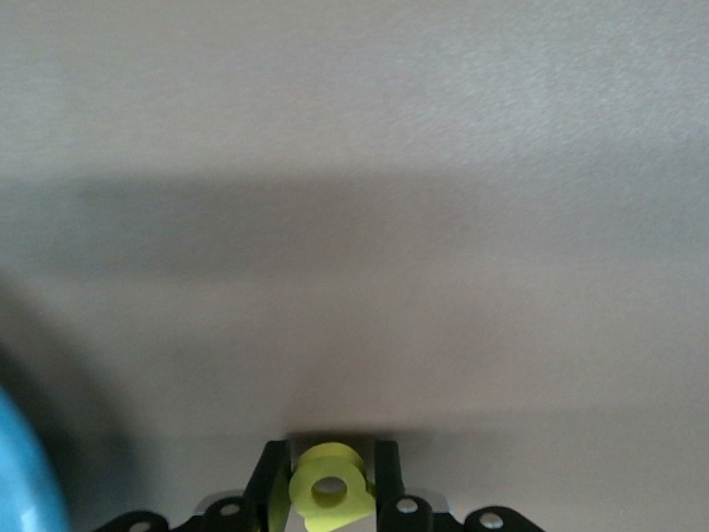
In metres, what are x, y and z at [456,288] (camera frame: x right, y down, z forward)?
(0.030, 0.007, 0.143)

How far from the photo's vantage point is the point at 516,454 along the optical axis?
0.154 m

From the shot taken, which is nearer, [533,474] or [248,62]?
[248,62]

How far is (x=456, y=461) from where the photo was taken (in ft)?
0.510

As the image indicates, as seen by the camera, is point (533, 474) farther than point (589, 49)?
Yes

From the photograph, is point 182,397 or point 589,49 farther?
point 182,397

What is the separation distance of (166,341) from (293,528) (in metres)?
0.077

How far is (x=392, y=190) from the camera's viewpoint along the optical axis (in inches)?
5.43

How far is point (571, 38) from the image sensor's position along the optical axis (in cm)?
12.8

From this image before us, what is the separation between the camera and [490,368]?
0.148 meters

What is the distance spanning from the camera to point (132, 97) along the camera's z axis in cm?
13.5

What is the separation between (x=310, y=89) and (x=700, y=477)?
171 millimetres

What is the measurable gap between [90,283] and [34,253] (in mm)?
18

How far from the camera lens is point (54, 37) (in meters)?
0.133

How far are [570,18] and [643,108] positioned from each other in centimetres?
3.1

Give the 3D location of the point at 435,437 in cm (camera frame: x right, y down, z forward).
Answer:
(2.6, 5.5, 15.4)

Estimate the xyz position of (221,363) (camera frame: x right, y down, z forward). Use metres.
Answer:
(-0.041, 0.030, 0.151)

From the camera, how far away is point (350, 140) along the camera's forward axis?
13.6 centimetres

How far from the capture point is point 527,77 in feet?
0.427

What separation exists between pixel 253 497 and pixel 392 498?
0.036 metres

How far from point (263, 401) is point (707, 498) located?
0.488ft
